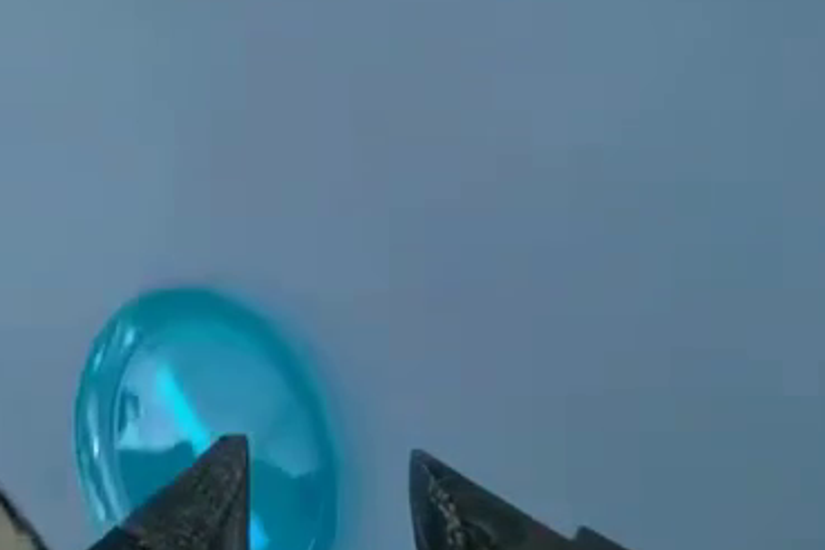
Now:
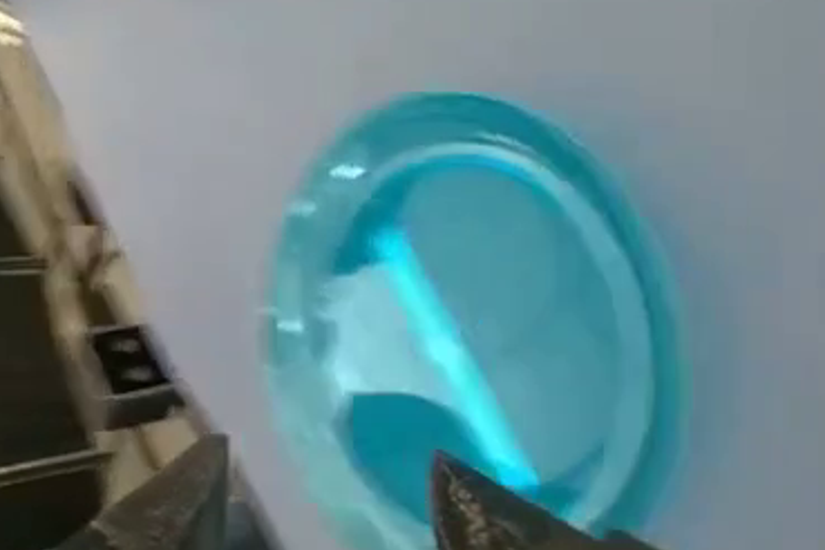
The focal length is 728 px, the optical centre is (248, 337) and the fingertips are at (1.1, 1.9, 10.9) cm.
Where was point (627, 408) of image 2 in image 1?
[311, 511]
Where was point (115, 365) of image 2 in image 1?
out of view
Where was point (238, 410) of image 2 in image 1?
[54, 509]
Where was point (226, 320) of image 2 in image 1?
[41, 439]
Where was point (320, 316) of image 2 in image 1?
[114, 438]
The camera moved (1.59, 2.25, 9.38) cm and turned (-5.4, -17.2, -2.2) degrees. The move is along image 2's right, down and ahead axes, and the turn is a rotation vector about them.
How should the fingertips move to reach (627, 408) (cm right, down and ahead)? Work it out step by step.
Same point in image 1: (311, 511)
Lens distortion: small
Corrected for the turn = (311, 511) rotated by (5.4, 17.2, 2.2) degrees = (535, 456)
Parallax in x = 535 - 627 = -92 px
Pixels from centre = 535 - 248 = 287 px
Depth = (focal length · move right - pixels from centre · move ahead) / parallax = (728 · 1.59 - 287 · 9.38) / (-92) = (1157.52 - 2692.06) / (-92) = -1534.54 / (-92) = 16.7 cm
Right of the camera = (x - centre x) · depth / focal length = (627 - 248) · 16.7 / 728 = 8.7 cm
Down from the camera = (y - centre y) · depth / focal length = (408 - 337) · 16.7 / 728 = 1.6 cm
From the fingertips = (right, down, depth) - fingertips = (8.7, 1.6, 16.7) - (1.1, 1.9, 10.9) = (7.6, -0.3, 5.8) cm
Is that point where the fingertips would close? no
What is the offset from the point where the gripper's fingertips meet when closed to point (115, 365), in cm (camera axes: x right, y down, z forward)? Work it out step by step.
Same point in image 1: out of view, so can't triangulate
Depth ≈ 35.7 cm
Right of the camera = (x - centre x) · depth / focal length = (115 - 248) · 35.7 / 728 = -6.5 cm
Down from the camera = (y - centre y) · depth / focal length = (365 - 337) · 35.7 / 728 = 1.4 cm
From the fingertips = (right, down, depth) - fingertips = (-6.5, 1.4, 35.7) - (1.1, 1.9, 10.9) = (-7.6, -0.5, 24.8) cm
Is that point where the fingertips would close? no
